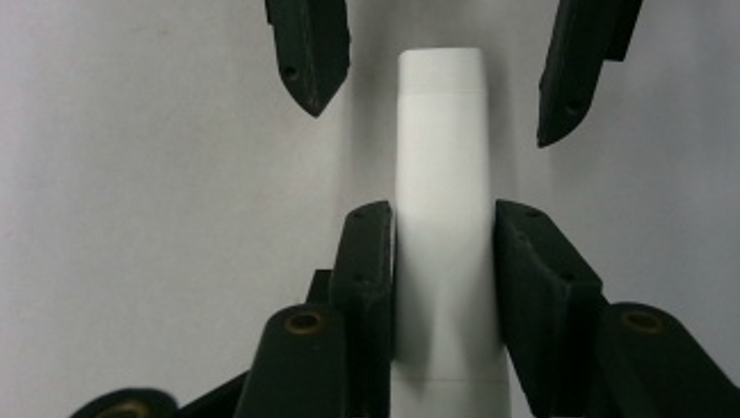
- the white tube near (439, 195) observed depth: 9 centimetres
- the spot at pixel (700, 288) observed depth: 13 centimetres
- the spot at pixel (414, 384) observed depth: 8 centimetres
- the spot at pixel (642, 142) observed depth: 14 centimetres
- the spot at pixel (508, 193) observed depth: 14 centimetres
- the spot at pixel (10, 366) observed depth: 16 centimetres
